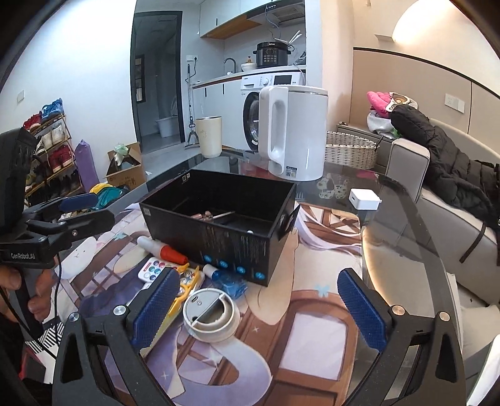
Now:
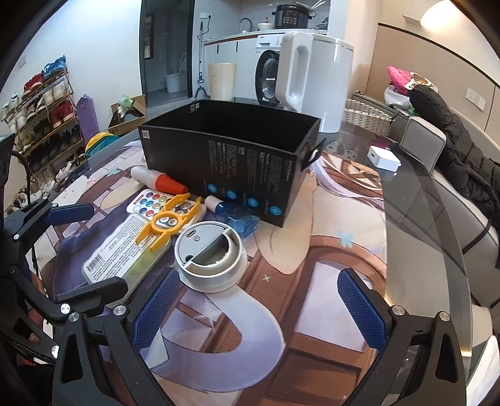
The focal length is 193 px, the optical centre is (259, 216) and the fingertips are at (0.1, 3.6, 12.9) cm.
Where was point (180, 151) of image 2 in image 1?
[178, 230]
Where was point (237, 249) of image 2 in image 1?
[231, 309]
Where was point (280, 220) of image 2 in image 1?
[264, 282]
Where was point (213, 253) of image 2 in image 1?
[213, 312]
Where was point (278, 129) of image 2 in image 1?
[260, 195]
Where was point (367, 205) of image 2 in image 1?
[344, 254]
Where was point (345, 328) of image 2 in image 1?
[322, 363]
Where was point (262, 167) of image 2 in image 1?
[244, 245]
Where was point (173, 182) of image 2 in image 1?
[175, 253]
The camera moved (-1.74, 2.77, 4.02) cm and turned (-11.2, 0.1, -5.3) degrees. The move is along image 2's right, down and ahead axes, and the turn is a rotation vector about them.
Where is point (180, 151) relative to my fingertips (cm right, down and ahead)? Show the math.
In image 1: (178, 230)
Lens distortion: too large to triangulate
Depth ≈ 16.1 cm
Right of the camera ≈ -7.4 cm
Down from the camera ≈ -6.0 cm
Offset = (right, down, depth) − fingertips = (-7.4, -6.0, 16.1) − (0.1, 3.6, 12.9) = (-7.5, -9.6, 3.2) cm
Between the fingers? no
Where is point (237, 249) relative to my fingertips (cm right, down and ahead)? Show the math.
In image 1: (231, 309)
Lens distortion: too large to triangulate
Depth ≈ 13.7 cm
Right of the camera = (x − centre x) × depth ÷ focal length = (237 − 259) × 13.7 ÷ 193 = -1.6 cm
Down from the camera = (y − centre y) × depth ÷ focal length = (249 − 216) × 13.7 ÷ 193 = 2.3 cm
Offset = (right, down, depth) − fingertips = (-1.6, 2.3, 13.7) − (0.1, 3.6, 12.9) = (-1.7, -1.3, 0.8) cm
Between the fingers? maybe
